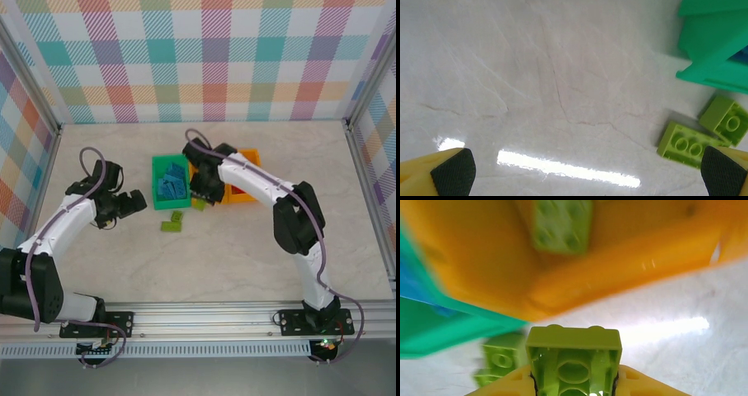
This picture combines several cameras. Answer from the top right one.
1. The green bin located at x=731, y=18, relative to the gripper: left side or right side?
Right
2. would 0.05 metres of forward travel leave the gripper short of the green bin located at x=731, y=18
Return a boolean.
True
